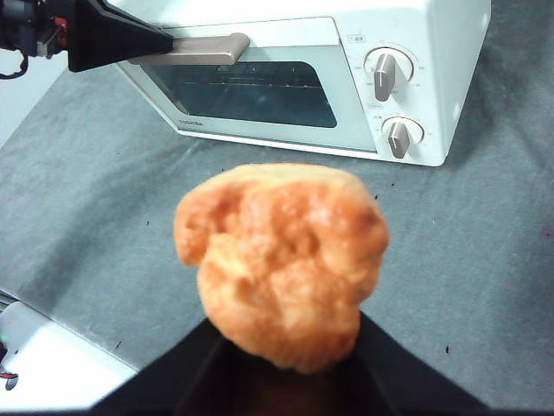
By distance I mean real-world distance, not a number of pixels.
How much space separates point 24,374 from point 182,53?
16.75 inches

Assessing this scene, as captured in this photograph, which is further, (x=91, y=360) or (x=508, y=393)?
(x=91, y=360)

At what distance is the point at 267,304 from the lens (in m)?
0.077

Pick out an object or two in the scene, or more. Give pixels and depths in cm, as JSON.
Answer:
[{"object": "golden bread", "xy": [282, 262], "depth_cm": 7.9}, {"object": "oven", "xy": [286, 77], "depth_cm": 36.0}]

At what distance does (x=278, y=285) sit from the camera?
0.078 m

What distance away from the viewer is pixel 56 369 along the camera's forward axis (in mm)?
468

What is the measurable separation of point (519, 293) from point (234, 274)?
0.321 metres

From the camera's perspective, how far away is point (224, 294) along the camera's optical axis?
0.078 metres

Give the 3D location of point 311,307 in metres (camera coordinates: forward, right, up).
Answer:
(0.077, 0.007, -0.019)

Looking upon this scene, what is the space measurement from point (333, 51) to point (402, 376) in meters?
0.274

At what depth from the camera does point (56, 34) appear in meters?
0.330

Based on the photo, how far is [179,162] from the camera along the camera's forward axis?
56.8cm

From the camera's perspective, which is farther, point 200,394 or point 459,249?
point 459,249

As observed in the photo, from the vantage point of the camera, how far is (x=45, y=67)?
861mm

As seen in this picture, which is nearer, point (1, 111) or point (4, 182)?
point (4, 182)

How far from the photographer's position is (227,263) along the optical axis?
8.0 centimetres

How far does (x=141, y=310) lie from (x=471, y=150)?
0.401 m

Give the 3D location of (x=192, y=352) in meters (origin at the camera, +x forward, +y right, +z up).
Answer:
(0.085, -0.018, -0.031)
